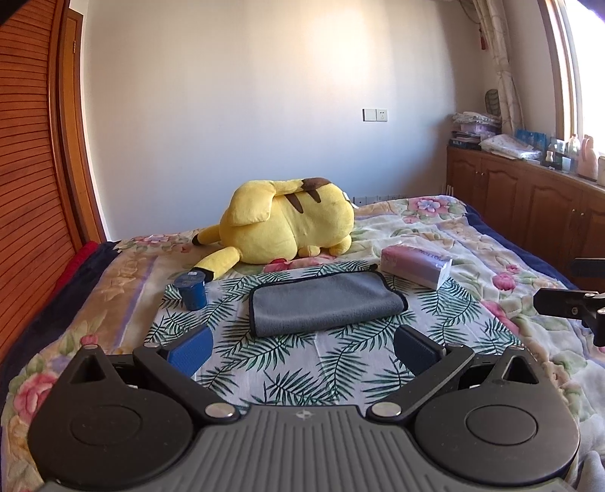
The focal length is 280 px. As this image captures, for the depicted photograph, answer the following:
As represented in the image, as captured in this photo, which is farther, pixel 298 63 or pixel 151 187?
pixel 151 187

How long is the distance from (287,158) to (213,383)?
149.6 cm

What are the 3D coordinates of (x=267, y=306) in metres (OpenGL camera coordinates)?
(-0.074, -0.085, -0.535)

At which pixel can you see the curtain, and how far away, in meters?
(499, 57), 1.113 meters

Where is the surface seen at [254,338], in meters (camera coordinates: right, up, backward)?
(-0.089, -0.131, -0.465)

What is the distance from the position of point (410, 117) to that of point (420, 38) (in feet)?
2.082

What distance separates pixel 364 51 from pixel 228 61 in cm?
83.7

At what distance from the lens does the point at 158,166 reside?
4.900ft

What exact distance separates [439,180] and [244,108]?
55.76 inches

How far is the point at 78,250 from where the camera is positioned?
2.254 feet

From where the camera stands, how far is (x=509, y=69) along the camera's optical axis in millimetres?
1111

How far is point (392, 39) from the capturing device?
4.441ft

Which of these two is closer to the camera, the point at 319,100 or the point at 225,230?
the point at 225,230

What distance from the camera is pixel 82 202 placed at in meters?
1.292

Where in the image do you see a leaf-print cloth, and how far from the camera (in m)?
[295, 363], 0.411 m

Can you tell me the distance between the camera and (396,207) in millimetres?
1062

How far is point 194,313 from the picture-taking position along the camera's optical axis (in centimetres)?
53.9

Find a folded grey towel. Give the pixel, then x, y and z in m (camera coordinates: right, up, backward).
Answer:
(325,303), at (0.036, -0.078, -0.530)

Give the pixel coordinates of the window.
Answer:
(584, 76)

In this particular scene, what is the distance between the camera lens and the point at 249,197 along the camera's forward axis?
69.4 cm

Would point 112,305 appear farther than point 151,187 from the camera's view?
No
